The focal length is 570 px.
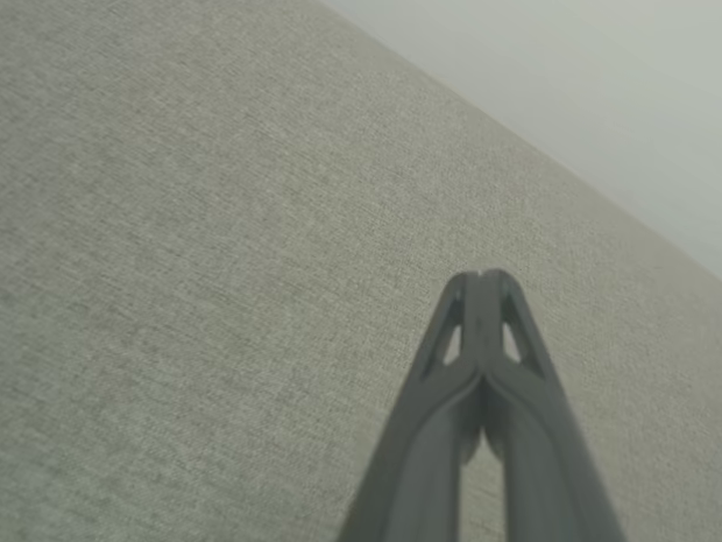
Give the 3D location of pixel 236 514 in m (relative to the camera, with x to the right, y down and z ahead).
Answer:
(-0.035, 0.071, 0.182)

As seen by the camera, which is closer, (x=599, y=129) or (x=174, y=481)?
(x=174, y=481)

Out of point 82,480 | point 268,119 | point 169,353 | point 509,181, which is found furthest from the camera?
point 509,181

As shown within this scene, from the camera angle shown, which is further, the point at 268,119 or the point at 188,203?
the point at 268,119

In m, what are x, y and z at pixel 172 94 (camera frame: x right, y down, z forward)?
(-0.079, -0.077, 0.270)

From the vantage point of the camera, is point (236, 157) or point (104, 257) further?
point (236, 157)

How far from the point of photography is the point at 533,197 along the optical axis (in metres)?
0.36

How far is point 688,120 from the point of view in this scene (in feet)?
1.89

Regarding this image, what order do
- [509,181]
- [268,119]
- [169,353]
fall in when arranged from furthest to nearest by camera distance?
[509,181], [268,119], [169,353]

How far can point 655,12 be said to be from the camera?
1.698 ft

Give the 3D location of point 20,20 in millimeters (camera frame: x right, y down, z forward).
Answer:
(-135, -102, 261)

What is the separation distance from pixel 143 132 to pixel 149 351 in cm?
9.7

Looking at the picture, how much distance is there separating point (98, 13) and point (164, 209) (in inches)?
4.61

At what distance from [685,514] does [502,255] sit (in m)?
0.15

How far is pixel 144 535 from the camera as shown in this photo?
0.17m

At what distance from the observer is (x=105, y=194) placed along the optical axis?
226mm

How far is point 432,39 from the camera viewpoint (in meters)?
0.61

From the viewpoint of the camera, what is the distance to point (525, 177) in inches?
14.48

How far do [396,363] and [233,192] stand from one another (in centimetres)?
9.6

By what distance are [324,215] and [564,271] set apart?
145mm

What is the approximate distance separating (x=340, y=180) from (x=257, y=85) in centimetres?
6.7

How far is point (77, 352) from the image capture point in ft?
0.63

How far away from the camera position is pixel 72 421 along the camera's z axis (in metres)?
0.18
